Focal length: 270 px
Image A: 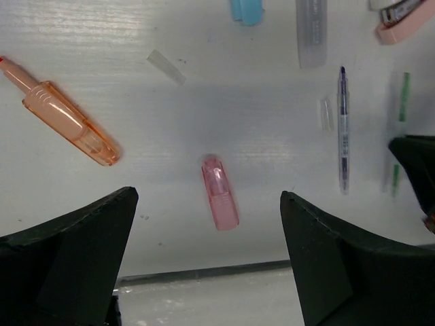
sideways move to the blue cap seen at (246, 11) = Right 1.1in
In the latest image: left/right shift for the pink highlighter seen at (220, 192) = Right 0.3in
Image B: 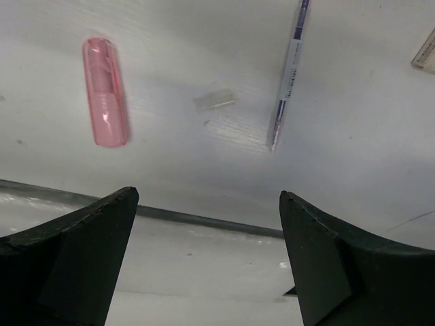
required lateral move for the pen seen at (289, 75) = Right
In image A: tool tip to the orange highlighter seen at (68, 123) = 5.6in
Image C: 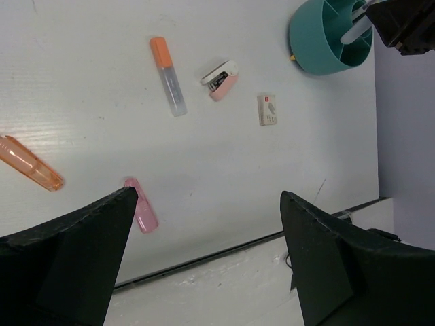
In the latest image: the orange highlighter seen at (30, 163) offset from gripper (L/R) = Left 8.7in
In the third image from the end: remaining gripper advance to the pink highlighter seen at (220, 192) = 2.7in
